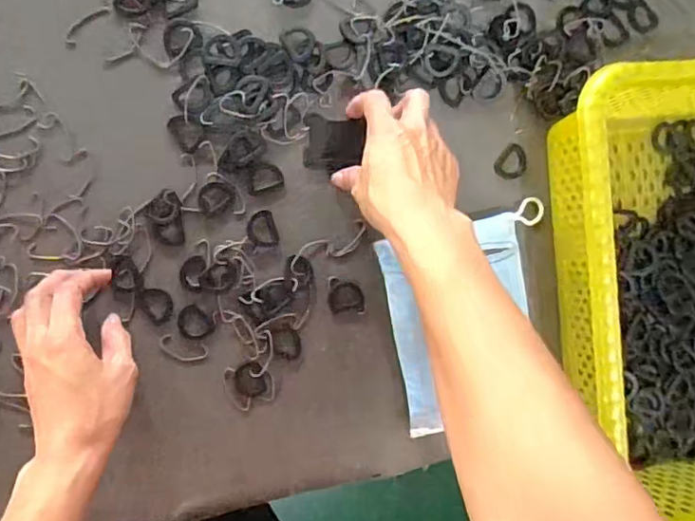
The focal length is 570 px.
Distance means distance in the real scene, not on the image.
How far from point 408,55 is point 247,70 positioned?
132 millimetres

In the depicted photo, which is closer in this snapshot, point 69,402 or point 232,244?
point 69,402

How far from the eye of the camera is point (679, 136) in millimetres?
544

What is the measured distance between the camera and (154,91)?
42.5 centimetres

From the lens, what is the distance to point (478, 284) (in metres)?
0.318

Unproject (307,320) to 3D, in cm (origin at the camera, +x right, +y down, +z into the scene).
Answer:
(-3.4, 4.9, 45.9)

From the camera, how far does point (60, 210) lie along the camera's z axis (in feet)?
1.341

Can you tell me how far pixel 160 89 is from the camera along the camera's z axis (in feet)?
1.398

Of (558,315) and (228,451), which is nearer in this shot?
(228,451)

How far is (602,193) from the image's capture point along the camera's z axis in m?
0.431

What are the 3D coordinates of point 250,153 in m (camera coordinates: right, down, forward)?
(-0.077, -0.084, 0.446)

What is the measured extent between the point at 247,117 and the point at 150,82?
0.254 feet

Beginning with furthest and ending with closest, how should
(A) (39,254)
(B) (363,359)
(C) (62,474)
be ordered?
(B) (363,359) > (A) (39,254) > (C) (62,474)

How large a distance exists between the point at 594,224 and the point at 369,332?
183 millimetres

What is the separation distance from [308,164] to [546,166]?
207 millimetres

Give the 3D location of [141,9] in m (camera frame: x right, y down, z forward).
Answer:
(-0.157, -0.190, 0.425)

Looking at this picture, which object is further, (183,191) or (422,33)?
(422,33)

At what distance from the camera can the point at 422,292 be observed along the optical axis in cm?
33.6

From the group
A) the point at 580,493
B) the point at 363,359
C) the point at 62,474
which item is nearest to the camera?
the point at 580,493

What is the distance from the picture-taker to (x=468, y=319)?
0.309m

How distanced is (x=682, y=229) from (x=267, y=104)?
1.242ft

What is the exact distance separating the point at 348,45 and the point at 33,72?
0.795 feet

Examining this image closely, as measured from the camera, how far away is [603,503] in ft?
0.823
